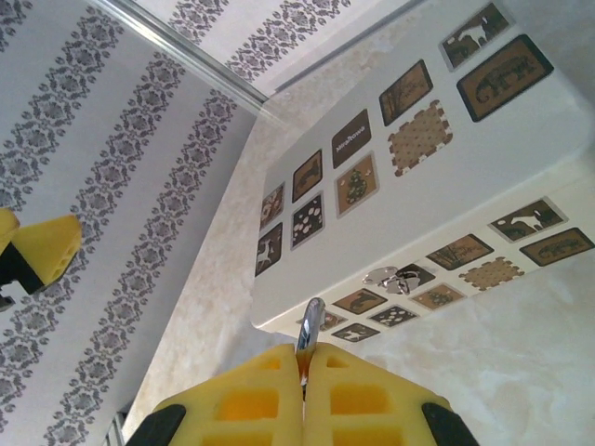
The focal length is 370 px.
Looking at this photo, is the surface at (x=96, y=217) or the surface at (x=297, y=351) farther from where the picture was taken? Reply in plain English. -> Of the surface at (x=96, y=217) and the surface at (x=297, y=351), the one sitting further away is the surface at (x=96, y=217).
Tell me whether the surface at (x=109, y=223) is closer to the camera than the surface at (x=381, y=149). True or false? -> False
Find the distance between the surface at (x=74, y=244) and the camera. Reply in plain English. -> The distance between the lens and the surface at (x=74, y=244) is 32.2 cm.
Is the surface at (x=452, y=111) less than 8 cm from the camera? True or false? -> False
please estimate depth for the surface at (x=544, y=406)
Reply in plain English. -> From the viewpoint of this photo, the surface at (x=544, y=406) is 18.4 cm away.
